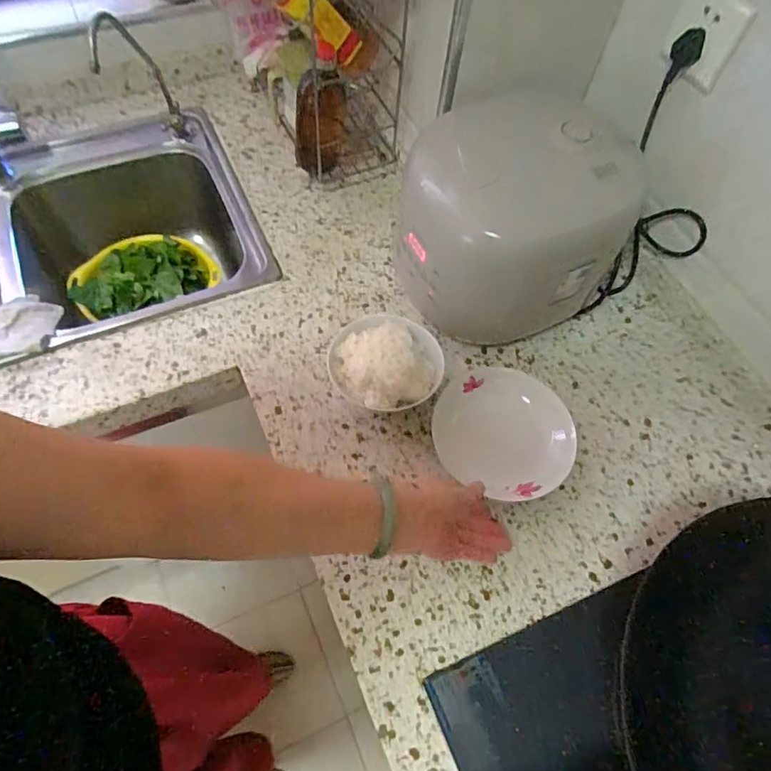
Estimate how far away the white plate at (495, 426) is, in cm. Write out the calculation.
Opposite edges: (431, 435), (577, 435)
True size ≈ 17.5 cm
Size in pixels = 577 − 431 = 146 px
Focal length ≈ 520 px
Depth = focal length × true size / size in pixels = 520 × 17.5 / 146 = 62.3 cm
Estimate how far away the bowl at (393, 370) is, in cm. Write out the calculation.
Opposite edges: (327, 363), (445, 363)
True size ≈ 14.5 cm
Size in pixels = 445 − 327 = 118 px
Depth = focal length × true size / size in pixels = 520 × 14.5 / 118 = 63.9 cm
